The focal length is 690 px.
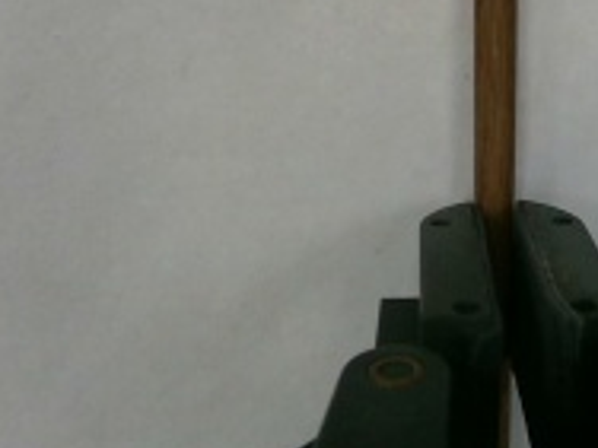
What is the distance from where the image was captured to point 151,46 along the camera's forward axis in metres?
0.114

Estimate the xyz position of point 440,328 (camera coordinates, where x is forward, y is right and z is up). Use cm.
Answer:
(7.2, 1.5, -1.1)

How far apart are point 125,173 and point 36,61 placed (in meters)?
0.022

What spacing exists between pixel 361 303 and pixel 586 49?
5.4cm

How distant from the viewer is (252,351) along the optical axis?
11.6cm

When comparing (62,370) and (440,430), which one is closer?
(440,430)

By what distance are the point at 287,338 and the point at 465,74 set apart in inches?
2.01

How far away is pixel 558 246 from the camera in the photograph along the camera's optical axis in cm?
8.0

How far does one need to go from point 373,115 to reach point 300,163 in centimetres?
1.4

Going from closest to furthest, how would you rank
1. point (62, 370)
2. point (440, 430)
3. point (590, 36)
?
point (440, 430), point (590, 36), point (62, 370)

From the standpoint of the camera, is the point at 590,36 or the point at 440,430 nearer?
the point at 440,430

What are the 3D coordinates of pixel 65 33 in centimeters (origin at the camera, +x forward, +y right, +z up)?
(11.6, -3.5, 3.0)

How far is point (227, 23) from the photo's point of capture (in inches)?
4.38

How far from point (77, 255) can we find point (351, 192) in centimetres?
4.5

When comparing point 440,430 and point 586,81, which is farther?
point 586,81

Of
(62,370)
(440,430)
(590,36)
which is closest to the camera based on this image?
(440,430)

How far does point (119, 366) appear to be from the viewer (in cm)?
12.0

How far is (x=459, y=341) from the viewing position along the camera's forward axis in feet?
0.235

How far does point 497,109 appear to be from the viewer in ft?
0.339

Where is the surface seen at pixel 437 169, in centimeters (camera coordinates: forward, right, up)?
(10.6, 2.2, 0.8)

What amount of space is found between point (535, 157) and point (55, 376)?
85 mm

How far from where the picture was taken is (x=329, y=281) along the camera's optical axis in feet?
0.368

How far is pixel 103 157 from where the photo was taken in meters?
0.117
